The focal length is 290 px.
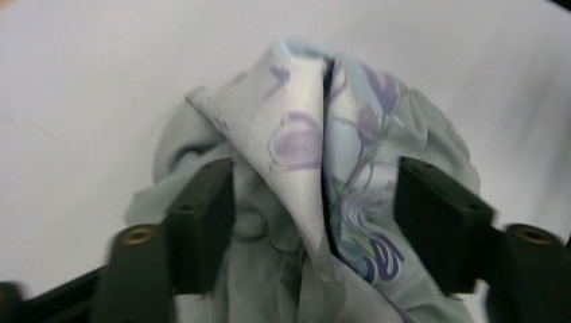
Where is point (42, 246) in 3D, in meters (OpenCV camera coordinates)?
(-0.164, 0.058, 0.196)

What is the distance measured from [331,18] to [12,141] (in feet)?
0.956

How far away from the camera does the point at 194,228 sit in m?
0.069

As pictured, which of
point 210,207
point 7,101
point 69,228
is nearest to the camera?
point 210,207

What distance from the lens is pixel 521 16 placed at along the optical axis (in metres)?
0.317

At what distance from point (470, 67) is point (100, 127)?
1.113 ft

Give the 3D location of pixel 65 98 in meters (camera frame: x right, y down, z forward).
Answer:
(-0.177, -0.051, 0.233)

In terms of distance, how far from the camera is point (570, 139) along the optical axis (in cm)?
26.8

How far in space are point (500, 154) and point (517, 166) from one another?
0.057 feet

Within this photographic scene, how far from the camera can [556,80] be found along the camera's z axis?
0.290 meters

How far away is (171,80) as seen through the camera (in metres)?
0.249

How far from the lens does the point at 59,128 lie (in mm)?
225

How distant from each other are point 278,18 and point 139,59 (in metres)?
0.134

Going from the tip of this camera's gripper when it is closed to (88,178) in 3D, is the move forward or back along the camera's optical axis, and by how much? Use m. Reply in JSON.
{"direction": "forward", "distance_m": 0.100}

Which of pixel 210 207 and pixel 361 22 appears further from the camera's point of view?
pixel 361 22

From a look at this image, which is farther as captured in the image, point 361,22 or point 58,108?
point 361,22

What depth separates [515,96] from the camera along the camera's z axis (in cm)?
27.9

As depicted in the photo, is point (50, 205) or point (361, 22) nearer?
point (50, 205)

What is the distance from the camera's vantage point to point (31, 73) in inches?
9.39

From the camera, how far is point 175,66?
254 mm

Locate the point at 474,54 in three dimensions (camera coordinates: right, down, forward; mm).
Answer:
(190, -108, 292)

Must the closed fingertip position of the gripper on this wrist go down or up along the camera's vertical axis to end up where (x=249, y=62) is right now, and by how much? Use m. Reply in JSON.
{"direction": "up", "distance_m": 0.097}

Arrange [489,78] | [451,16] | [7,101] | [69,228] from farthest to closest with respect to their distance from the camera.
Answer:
[451,16]
[489,78]
[7,101]
[69,228]

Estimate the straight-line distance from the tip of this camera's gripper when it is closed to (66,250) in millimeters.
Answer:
186

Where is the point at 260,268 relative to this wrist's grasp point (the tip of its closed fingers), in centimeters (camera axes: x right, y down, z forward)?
(-2.7, 6.6, 8.6)
